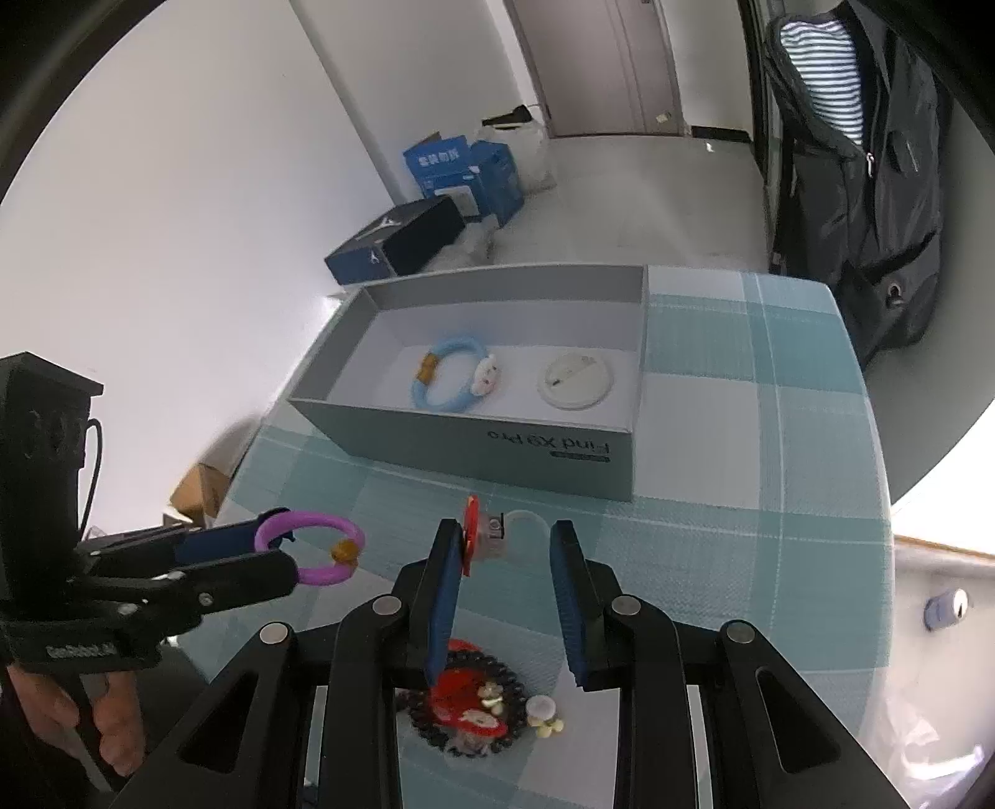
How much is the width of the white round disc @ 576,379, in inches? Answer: 1.6 inches
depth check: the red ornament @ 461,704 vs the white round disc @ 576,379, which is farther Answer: the white round disc
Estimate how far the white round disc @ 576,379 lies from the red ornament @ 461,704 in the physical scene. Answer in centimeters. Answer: 17.5 centimeters
